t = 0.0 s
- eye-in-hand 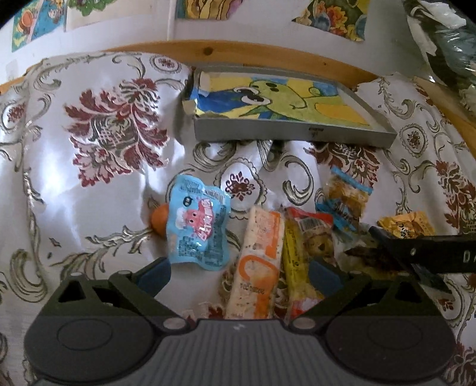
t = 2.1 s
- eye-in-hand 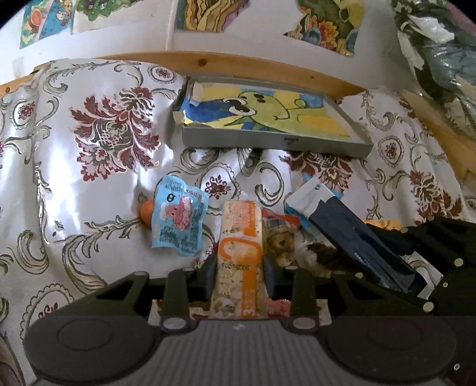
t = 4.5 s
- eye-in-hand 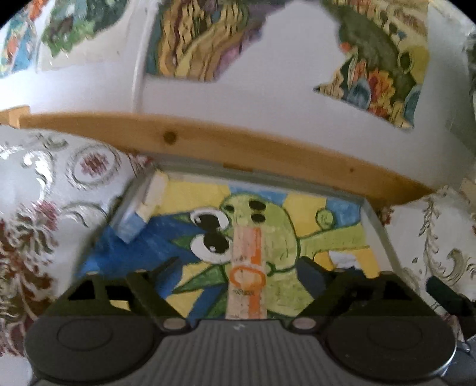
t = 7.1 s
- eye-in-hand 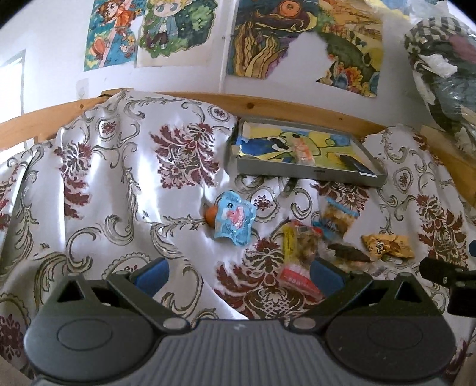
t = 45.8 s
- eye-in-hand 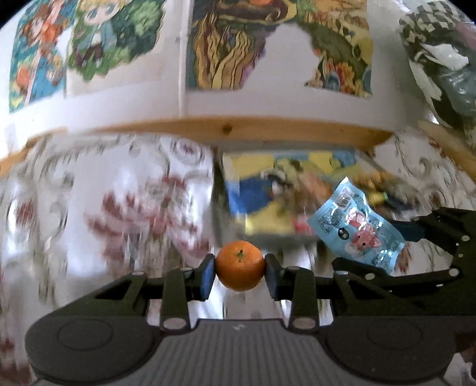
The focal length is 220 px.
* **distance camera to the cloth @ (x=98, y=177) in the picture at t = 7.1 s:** 31cm.
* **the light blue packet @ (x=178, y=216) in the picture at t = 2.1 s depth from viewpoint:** 23cm.
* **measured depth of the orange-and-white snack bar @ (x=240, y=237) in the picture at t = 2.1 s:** 16cm.
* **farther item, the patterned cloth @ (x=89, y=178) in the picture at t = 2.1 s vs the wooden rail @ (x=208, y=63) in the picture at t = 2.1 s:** The wooden rail.
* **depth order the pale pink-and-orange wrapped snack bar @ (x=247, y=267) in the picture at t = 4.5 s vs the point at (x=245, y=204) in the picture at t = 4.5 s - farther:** The point at (x=245, y=204) in the picture at t = 4.5 s.
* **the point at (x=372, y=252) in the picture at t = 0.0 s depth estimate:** 20cm.
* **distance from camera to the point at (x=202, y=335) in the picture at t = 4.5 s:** 5cm.
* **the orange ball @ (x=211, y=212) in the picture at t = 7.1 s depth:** 35cm.
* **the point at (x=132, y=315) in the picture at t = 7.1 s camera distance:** 6cm.
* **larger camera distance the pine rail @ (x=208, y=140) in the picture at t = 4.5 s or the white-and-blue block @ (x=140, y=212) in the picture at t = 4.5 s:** The pine rail.
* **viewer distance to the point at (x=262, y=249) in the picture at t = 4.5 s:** 22cm.
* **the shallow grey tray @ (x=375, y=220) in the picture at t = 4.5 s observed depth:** 30cm.
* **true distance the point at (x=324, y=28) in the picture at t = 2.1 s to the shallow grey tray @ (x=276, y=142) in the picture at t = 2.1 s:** 47cm.
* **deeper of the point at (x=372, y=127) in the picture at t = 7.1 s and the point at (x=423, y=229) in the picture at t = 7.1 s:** The point at (x=372, y=127) in the picture at t = 7.1 s.
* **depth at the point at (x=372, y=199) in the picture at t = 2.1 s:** 34cm.
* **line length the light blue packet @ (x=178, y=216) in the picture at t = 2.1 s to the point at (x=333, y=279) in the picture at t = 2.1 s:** 18cm.
